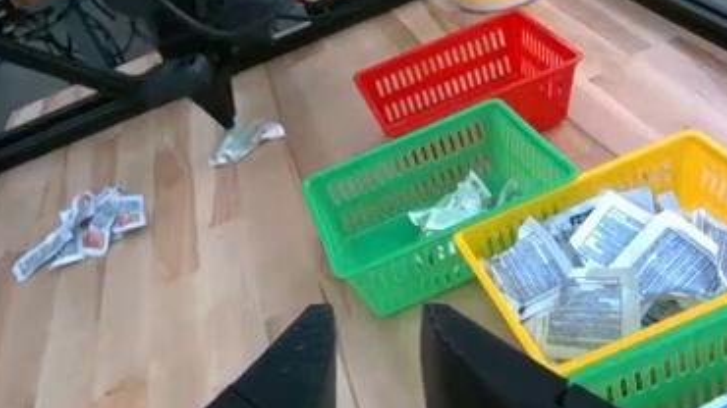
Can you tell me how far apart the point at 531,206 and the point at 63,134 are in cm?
61.0

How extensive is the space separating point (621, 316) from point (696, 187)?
0.111m

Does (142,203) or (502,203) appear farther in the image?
(142,203)

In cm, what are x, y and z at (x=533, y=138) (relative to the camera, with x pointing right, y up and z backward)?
(10.7, 4.1, -40.9)

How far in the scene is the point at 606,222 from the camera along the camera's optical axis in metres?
0.336

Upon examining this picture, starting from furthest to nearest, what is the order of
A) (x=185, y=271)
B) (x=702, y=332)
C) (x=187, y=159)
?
(x=187, y=159) > (x=185, y=271) > (x=702, y=332)

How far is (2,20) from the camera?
167.3 cm

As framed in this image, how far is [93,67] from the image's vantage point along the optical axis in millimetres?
760

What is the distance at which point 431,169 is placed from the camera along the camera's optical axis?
468mm

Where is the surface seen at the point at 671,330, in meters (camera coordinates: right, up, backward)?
(0.133, -0.055, -0.278)

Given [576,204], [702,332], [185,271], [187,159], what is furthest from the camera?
[187,159]

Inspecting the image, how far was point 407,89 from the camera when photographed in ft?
1.828

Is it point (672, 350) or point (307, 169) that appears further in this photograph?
point (307, 169)

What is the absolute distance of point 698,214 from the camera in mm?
355

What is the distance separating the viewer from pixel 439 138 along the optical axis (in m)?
0.460

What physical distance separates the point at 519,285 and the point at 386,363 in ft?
0.307

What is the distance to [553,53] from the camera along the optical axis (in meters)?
0.503

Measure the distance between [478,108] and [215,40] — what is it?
243 millimetres

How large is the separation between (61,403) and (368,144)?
1.049ft

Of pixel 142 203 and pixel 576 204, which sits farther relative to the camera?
pixel 142 203

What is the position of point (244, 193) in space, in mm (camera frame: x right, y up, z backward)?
(-106, 9, -565)

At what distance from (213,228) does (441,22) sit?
13.71 inches

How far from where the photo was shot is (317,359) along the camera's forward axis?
0.274 ft
